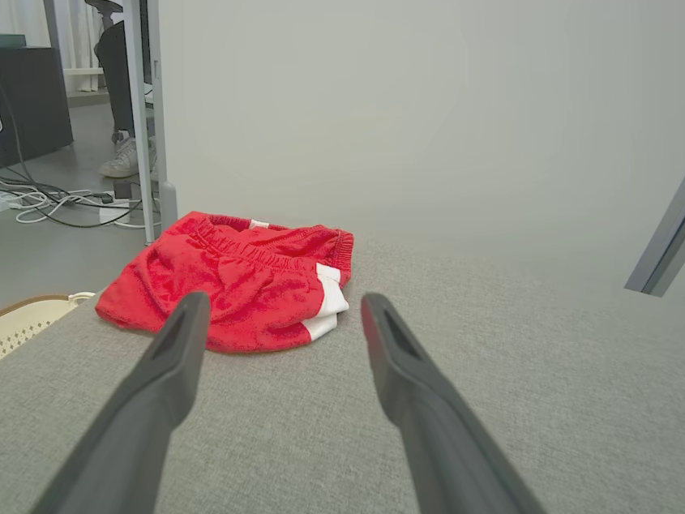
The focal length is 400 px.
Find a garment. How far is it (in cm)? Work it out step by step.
Location: (234, 289)
Opposite edges: (121, 272), (344, 297)
Apparent size = √((344 − 121)² + (297 − 272)²) = 224 px
Real size ≈ 18.3 cm
Distance = focal length × real size ÷ apparent size = 400 × 18.3 ÷ 224 = 32.7 cm
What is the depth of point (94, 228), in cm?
133.1
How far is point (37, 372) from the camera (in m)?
0.272
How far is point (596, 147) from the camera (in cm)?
61.2
